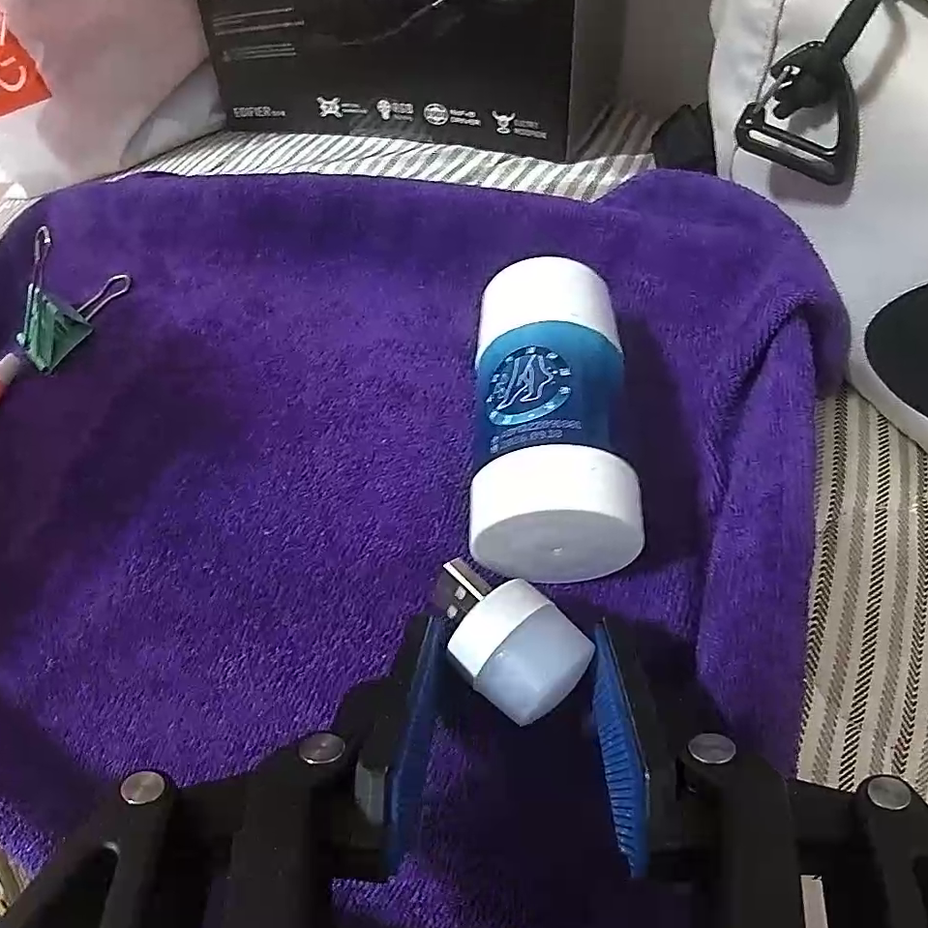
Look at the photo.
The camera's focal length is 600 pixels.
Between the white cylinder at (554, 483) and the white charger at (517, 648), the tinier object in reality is the white charger.
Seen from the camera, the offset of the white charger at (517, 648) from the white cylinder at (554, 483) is 7 mm to the left, 30 mm down and 3 mm back.
